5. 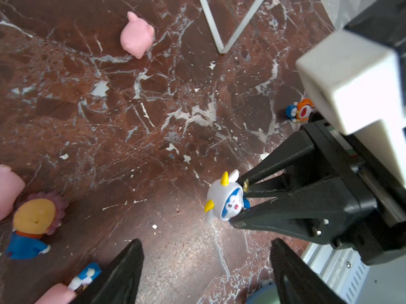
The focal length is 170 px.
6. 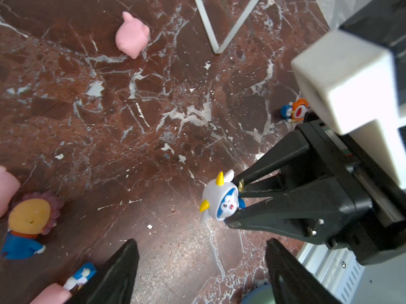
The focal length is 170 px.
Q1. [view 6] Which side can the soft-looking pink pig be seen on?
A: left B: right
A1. A: left

